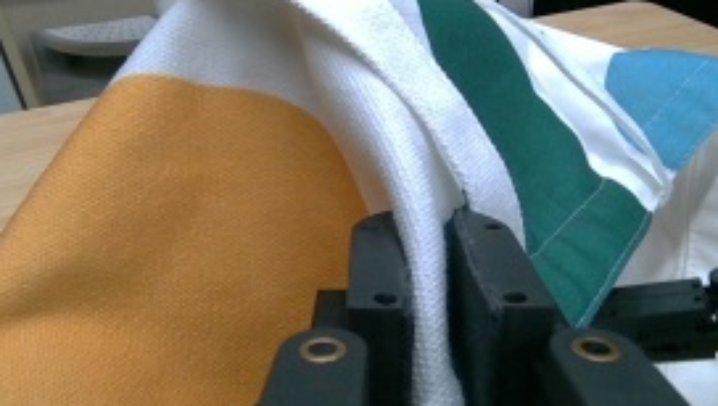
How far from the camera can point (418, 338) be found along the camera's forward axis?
0.084 metres

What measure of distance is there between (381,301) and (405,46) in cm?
4.8

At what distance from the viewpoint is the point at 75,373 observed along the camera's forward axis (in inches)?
3.74

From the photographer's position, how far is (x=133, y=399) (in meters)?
0.100

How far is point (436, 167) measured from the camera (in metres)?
0.100

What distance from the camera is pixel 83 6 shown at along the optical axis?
1316 mm

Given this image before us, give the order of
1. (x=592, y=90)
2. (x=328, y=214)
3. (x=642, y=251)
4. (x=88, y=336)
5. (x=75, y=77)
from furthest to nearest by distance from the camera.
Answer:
1. (x=75, y=77)
2. (x=642, y=251)
3. (x=592, y=90)
4. (x=328, y=214)
5. (x=88, y=336)

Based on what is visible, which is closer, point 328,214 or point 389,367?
point 389,367

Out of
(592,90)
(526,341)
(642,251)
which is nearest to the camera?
(526,341)

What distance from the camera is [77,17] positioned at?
4.336ft

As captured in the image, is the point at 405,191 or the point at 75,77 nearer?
the point at 405,191

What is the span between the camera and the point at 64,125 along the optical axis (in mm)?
434

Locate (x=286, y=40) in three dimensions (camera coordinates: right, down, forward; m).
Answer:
(-0.014, -0.031, 0.111)

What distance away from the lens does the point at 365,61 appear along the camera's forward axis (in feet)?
0.321

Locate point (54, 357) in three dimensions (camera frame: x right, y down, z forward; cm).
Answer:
(-5.0, 2.6, 9.4)

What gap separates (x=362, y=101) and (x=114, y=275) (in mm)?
54

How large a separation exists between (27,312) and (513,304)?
0.255ft

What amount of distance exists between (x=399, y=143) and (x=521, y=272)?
0.095 feet

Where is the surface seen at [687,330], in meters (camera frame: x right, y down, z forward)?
(0.109, 0.042, 0.185)

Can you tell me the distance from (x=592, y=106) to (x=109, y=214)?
0.707 feet

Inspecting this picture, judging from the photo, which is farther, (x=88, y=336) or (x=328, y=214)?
(x=328, y=214)

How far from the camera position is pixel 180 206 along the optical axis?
11.4cm
